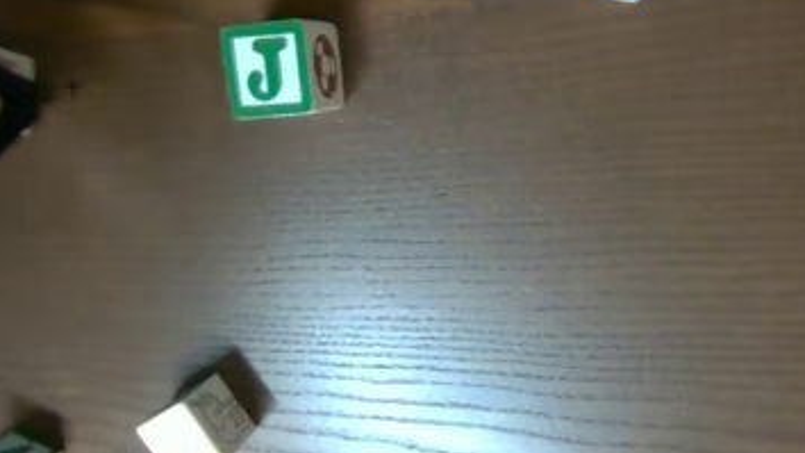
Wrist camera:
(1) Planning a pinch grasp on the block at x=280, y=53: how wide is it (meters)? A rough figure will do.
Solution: 0.04 meters
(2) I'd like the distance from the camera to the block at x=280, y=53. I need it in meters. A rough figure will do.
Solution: 0.24 meters
